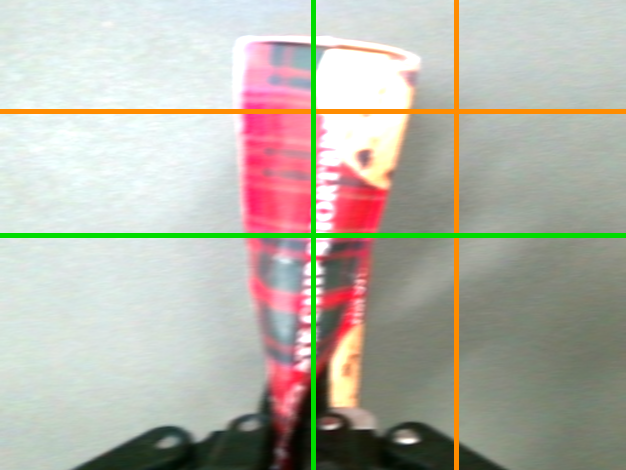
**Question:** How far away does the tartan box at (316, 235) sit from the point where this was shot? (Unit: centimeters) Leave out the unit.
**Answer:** 11

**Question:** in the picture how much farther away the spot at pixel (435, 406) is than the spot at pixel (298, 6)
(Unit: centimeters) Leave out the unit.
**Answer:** 4

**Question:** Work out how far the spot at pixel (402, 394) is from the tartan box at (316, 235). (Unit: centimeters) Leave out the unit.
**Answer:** 14

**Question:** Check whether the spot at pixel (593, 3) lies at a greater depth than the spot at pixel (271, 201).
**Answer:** yes

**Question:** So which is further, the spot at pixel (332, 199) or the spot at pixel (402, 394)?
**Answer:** spot at pixel (402, 394)

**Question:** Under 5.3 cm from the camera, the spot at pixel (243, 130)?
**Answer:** no

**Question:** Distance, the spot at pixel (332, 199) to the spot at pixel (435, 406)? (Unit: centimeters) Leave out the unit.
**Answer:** 15

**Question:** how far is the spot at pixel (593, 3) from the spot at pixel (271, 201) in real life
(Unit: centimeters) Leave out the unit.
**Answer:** 17

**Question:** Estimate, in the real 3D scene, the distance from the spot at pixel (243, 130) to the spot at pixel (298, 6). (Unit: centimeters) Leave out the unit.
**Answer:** 9

